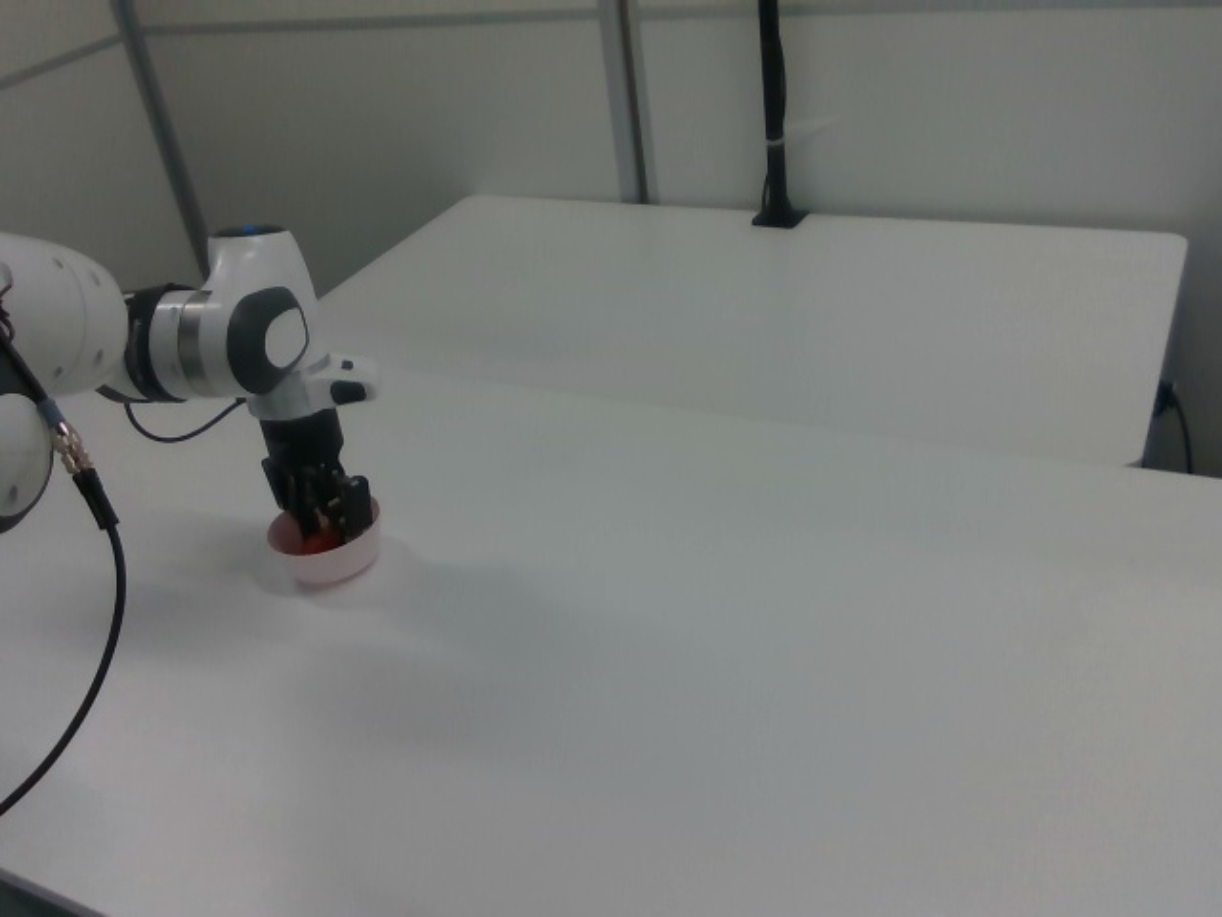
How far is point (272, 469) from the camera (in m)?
1.222
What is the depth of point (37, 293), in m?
0.728
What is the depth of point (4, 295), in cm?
70.4
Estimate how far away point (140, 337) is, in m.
1.000
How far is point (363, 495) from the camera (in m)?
1.168
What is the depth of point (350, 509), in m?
1.159
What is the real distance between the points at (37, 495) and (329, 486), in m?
0.510
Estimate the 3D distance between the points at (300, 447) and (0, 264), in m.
0.450
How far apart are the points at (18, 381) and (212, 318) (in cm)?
34.8
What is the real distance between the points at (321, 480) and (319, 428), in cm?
5.7
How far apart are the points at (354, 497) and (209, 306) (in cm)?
25.1
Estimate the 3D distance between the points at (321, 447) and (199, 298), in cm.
20.5
